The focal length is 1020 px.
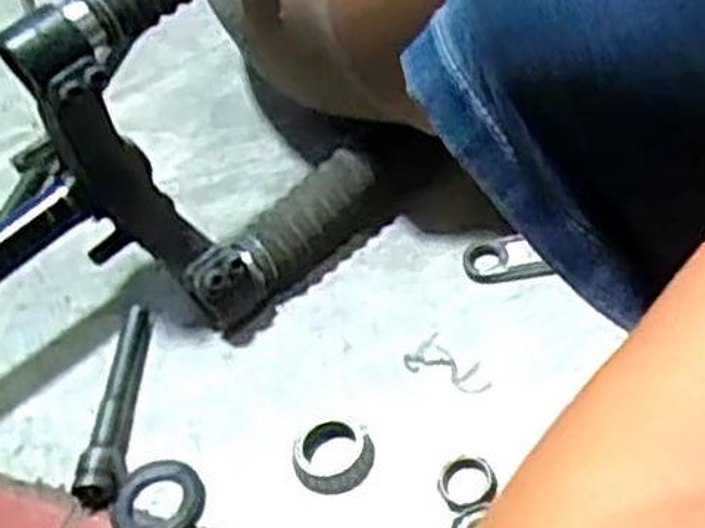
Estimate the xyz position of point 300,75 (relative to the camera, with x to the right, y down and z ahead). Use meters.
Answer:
(-0.033, -0.125, 0.689)

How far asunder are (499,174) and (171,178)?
1.767ft

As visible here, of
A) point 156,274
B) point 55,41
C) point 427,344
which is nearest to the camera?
point 55,41

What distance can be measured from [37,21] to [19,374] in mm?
233

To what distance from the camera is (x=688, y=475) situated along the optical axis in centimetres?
21.5

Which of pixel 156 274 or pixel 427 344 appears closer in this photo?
pixel 427 344

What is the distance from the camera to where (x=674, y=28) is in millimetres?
228

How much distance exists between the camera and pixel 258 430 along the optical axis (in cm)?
63.3

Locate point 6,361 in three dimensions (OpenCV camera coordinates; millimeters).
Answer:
(-214, 60, 708)

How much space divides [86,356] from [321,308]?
0.147 metres

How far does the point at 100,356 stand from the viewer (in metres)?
0.690

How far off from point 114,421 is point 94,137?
164 mm

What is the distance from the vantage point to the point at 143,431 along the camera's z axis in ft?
2.100

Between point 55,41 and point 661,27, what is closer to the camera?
point 661,27

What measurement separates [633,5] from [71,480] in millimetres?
506

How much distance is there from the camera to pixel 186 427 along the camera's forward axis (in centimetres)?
64.2

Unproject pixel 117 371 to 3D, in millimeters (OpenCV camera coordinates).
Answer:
(-141, 65, 673)

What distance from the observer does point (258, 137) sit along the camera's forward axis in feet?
2.613

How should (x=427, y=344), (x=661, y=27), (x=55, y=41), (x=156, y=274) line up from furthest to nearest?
(x=156, y=274) > (x=427, y=344) > (x=55, y=41) > (x=661, y=27)

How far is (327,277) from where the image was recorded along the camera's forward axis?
0.702 m

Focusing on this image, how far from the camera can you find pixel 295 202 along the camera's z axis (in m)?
0.691

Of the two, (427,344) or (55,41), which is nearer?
(55,41)

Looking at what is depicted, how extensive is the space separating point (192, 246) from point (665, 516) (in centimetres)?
50.3
